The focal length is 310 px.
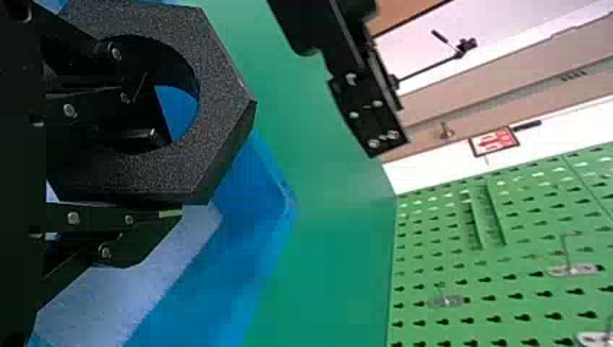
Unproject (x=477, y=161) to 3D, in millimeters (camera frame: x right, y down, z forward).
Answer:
(692, -63, 1265)

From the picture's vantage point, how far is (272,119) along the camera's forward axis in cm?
54.2

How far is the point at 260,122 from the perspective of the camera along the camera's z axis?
1.648 feet

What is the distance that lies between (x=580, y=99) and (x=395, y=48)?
1.254 meters

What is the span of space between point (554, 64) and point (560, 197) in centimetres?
122.6

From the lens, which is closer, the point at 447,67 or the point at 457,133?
the point at 457,133

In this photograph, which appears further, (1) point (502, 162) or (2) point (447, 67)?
(2) point (447, 67)

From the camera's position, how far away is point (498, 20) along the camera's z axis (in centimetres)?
193.3

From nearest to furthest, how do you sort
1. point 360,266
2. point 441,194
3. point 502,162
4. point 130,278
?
point 130,278
point 360,266
point 441,194
point 502,162

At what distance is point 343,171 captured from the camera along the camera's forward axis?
2.492ft

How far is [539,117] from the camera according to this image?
1323 mm

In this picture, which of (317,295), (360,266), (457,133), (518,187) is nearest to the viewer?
(317,295)

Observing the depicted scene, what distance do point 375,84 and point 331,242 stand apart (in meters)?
0.391

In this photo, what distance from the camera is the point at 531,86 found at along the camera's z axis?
167.7 centimetres

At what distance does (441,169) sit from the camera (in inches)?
52.69

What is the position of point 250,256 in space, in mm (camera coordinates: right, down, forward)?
(-49, 69, 270)

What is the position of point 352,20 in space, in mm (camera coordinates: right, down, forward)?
(37, -132, 263)

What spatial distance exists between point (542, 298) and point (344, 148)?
0.531 m

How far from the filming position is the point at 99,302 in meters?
0.233

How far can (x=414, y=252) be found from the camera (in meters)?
0.877

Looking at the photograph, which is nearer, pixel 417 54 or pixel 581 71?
pixel 581 71

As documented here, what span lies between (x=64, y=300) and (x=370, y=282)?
1.975 feet
